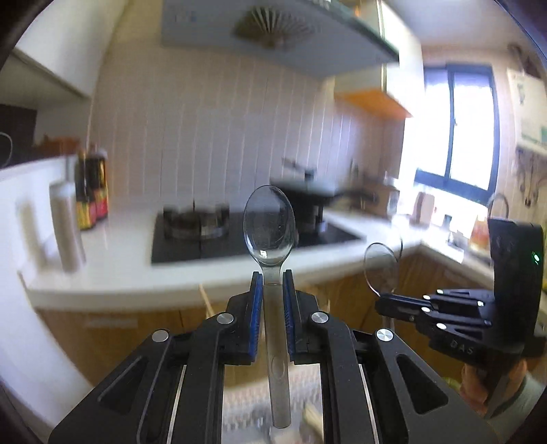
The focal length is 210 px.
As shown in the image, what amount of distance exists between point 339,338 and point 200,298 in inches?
15.41

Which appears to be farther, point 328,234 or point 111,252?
point 328,234

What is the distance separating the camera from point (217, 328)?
0.070 meters

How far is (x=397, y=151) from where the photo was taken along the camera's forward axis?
4.069ft

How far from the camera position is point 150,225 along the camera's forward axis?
63.3cm

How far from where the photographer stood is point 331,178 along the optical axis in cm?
122.6

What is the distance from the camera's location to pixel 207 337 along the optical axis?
6.5 cm

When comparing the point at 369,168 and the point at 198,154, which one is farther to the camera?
the point at 369,168

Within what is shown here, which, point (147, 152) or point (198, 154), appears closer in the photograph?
point (147, 152)

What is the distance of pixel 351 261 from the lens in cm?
59.0

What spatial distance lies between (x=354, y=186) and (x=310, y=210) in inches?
27.92

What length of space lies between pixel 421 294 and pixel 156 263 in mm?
1143

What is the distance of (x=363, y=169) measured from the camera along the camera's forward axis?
133.4cm

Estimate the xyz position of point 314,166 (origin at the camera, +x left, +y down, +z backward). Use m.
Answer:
(-0.233, -0.341, -1.141)

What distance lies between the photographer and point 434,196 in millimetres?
1055

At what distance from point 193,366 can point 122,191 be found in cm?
94.7

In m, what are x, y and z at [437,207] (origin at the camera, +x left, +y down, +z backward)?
(-1.232, -0.146, -1.214)

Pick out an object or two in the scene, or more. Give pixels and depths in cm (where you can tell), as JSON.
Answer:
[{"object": "counter", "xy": [113, 266], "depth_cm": 37.3}, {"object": "black stovetop", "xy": [239, 239]}, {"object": "clear plastic spoon", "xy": [270, 225]}]
